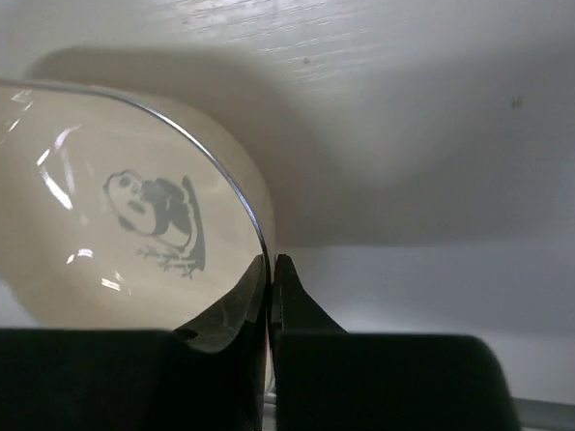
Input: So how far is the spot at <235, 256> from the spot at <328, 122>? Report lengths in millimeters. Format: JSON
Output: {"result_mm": 75}
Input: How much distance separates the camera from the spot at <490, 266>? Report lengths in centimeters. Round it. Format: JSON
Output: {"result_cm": 14}
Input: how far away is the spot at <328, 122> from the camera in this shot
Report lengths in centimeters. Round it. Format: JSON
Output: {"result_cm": 12}
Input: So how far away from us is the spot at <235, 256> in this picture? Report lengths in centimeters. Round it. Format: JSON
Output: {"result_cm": 17}
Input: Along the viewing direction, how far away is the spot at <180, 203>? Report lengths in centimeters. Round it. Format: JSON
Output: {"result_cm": 16}
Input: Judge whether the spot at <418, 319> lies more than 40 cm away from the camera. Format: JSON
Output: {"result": false}
